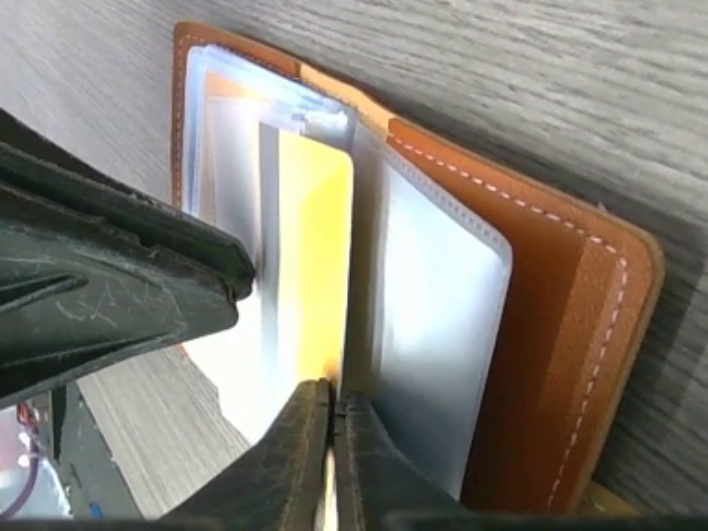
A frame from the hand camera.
Let me check the distance from point 239,515 to the panels at 313,239.

7.7 centimeters

What is the depth separation between point 601,161 and point 148,200, the farther of the two?

7.3 centimeters

From where this photo was taken, how far away is point 695,58?

9.2 centimeters

